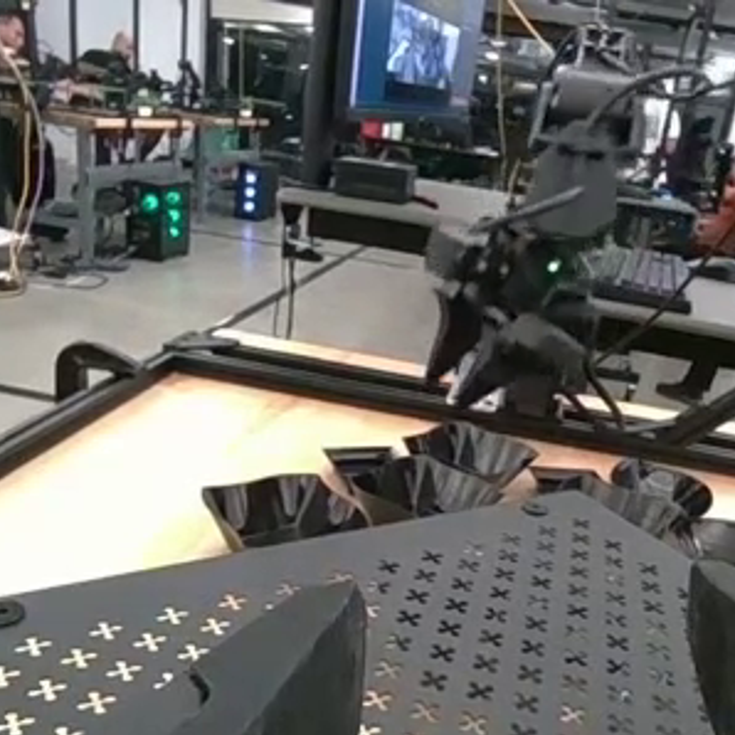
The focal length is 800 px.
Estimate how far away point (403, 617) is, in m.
0.222
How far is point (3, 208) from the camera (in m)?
4.282
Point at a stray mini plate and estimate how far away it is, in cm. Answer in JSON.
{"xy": [277, 509], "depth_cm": 53.5}
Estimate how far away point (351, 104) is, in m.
1.137
